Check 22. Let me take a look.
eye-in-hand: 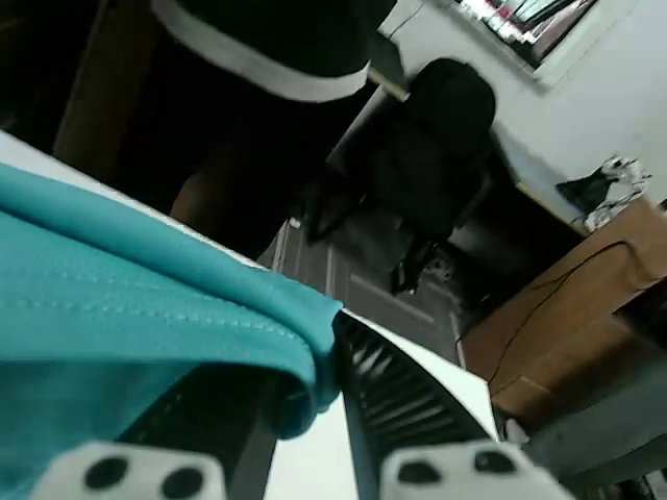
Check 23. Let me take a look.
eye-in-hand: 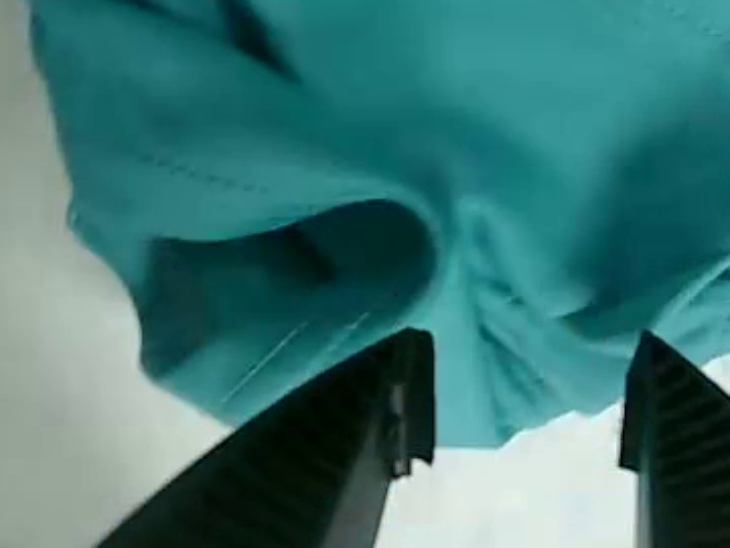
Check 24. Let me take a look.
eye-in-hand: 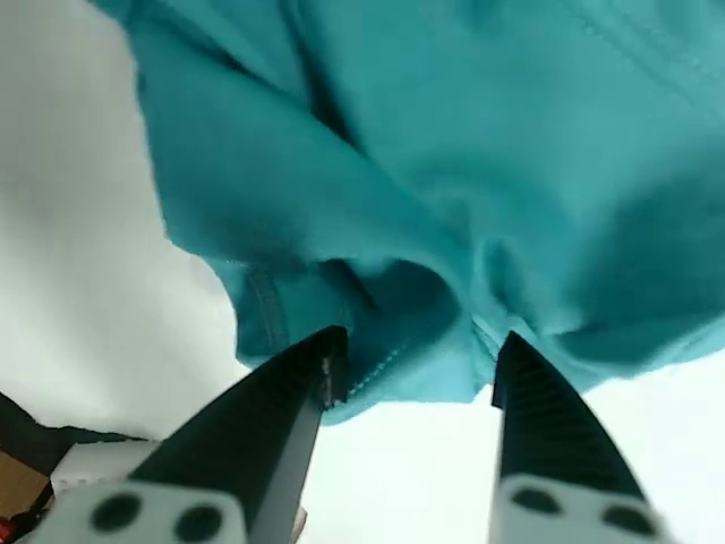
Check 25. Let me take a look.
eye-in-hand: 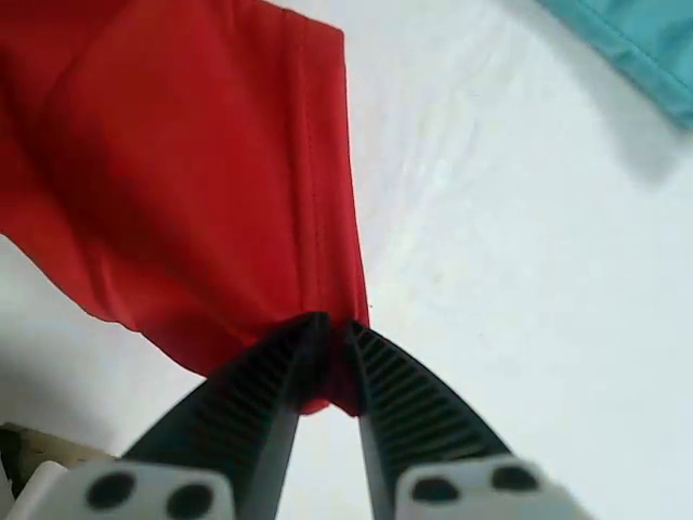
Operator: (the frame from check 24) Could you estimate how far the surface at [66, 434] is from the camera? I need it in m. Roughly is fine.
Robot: That's 0.2m.
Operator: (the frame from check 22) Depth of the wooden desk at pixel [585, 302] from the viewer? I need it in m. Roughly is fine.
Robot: That's 1.6m.
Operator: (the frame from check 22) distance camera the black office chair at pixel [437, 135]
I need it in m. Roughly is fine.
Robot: About 2.0m from the camera.
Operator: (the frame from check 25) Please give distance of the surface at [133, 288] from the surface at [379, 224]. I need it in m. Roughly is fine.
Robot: 0.1m or so.
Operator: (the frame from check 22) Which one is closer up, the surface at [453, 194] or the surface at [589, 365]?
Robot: The surface at [589, 365] sits closer.
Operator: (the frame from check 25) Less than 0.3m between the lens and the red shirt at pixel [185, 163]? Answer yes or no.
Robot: Yes
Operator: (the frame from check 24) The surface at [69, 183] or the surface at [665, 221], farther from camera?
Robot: The farther one is the surface at [69, 183].
